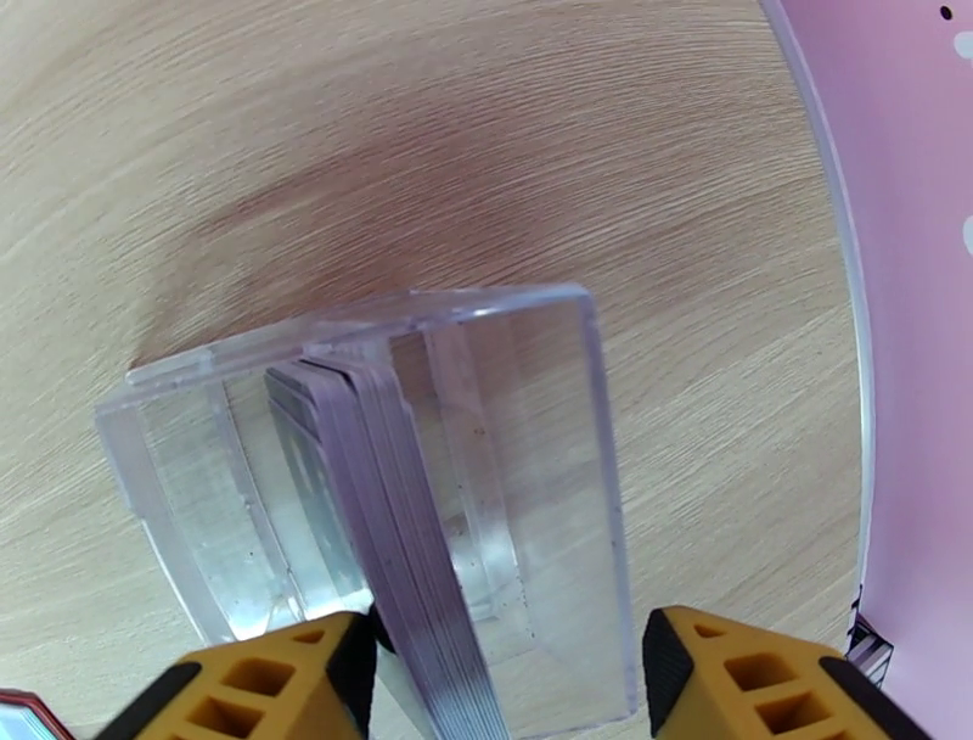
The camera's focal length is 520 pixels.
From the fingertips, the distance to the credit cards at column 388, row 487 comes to 43 mm.
